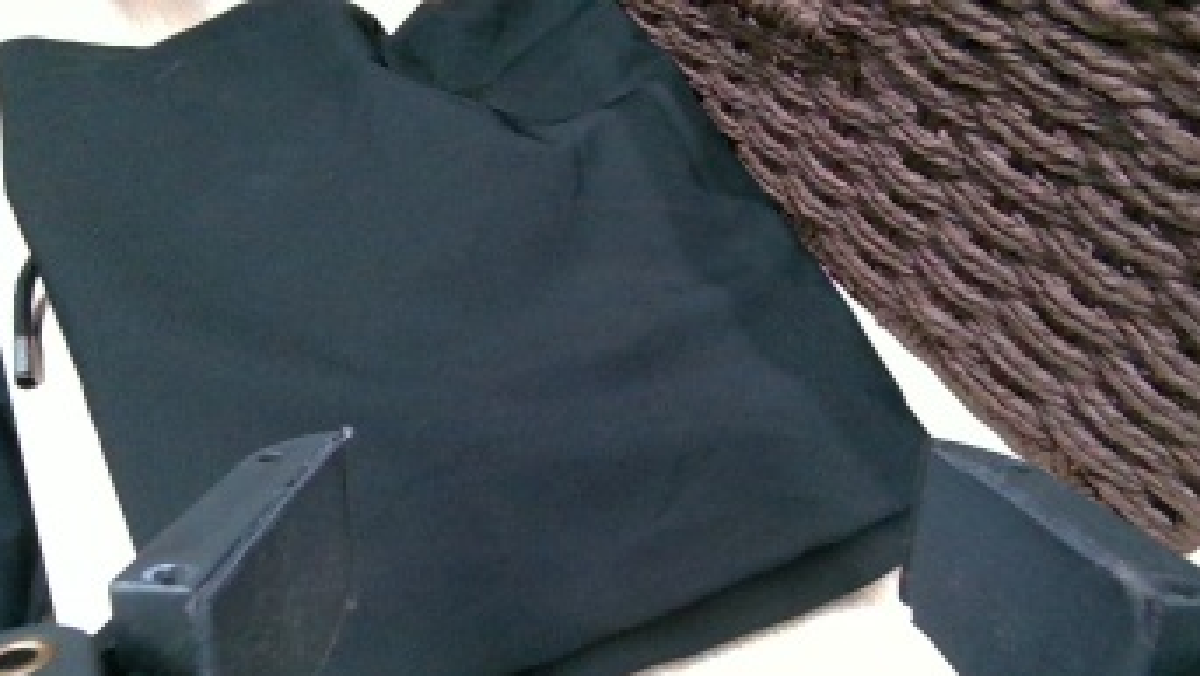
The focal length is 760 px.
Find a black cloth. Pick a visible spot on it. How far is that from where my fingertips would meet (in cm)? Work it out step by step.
Where the fingertips would meet: pixel (611, 464), depth ≈ 11.2 cm
Black cloth: pixel (425, 236), depth ≈ 21.4 cm
Forward = object depth - fingertip depth = 21.4 - 11.2 = 10.2 cm
Right of the fingertips ≈ -4.4 cm
Down from the fingertips ≈ -5.8 cm
Straight-line distance = sqrt(forward^2 + right^2 + down^2) = sqrt(10.2^2 + (-4.4)^2 + (-5.8)^2) = 12.5 cm
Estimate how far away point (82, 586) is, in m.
0.198
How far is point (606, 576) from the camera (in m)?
0.172
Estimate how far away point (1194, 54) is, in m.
0.136
